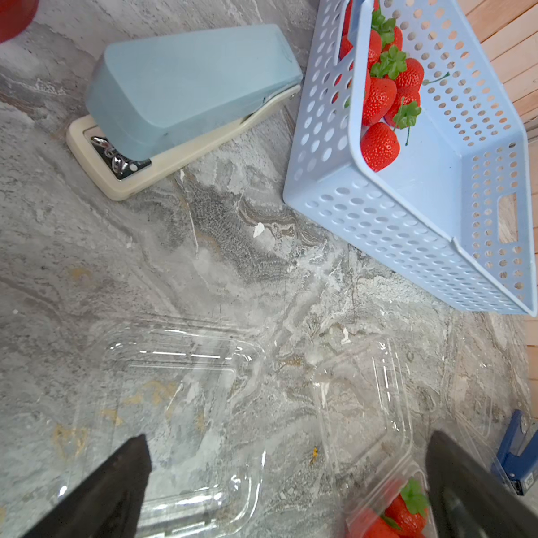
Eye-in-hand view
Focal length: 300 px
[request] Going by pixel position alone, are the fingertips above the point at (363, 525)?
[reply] yes
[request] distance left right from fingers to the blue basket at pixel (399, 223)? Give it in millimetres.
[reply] 84mm to the right
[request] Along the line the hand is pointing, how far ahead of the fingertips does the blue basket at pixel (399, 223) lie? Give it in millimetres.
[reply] 154mm
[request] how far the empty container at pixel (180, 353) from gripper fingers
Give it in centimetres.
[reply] 10.3cm
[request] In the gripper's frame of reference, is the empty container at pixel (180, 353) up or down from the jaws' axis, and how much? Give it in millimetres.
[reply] 30mm down
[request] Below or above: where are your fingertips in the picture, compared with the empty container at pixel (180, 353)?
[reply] below
